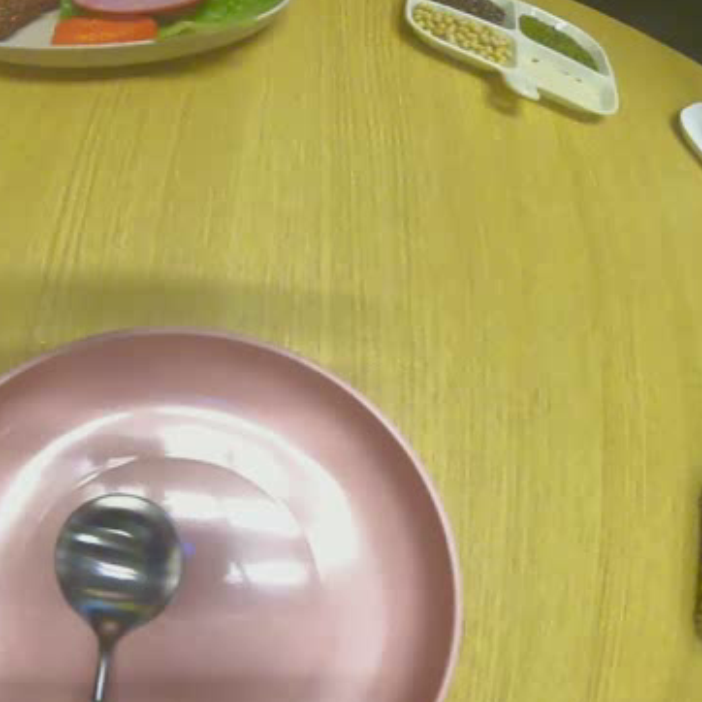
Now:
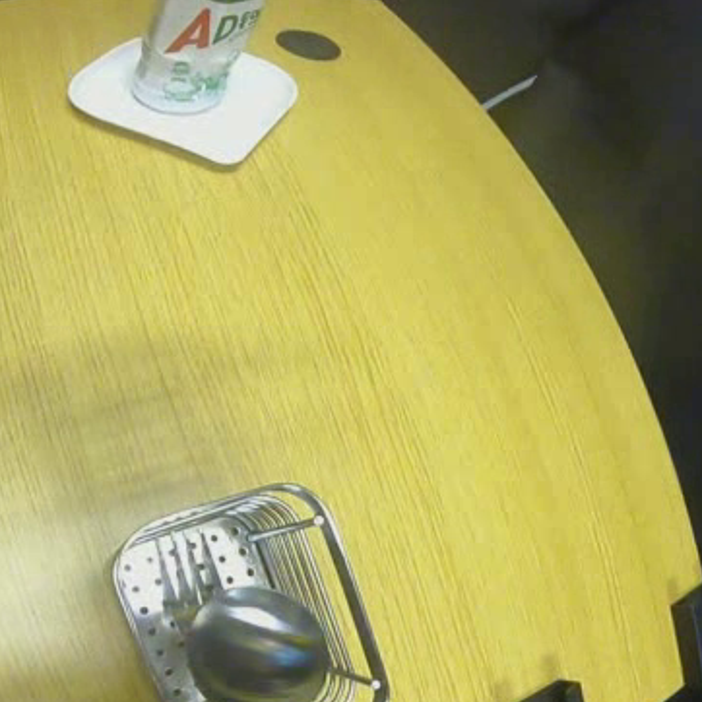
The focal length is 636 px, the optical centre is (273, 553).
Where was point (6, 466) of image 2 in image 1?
[661, 375]
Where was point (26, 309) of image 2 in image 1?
[675, 268]
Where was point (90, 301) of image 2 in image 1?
out of view
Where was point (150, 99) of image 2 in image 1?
out of view
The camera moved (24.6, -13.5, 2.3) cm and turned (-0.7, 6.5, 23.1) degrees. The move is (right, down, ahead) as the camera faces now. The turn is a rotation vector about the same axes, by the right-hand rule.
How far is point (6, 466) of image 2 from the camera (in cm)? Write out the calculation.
In image 1: (661, 375)
Lens distortion: too large to triangulate
Estimated depth ≈ 28.4 cm
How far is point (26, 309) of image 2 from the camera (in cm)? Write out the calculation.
In image 1: (675, 268)
Lens distortion: too large to triangulate
Estimated depth ≈ 29.5 cm
